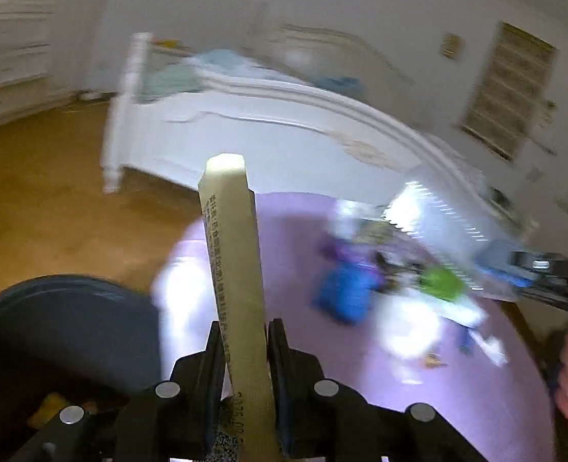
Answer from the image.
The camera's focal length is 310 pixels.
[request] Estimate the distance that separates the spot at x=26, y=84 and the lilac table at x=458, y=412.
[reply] It comes to 2.51 metres.
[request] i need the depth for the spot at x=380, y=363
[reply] 0.26 metres from the camera.
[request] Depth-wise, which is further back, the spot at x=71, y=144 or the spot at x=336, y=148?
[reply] The spot at x=71, y=144 is deeper.
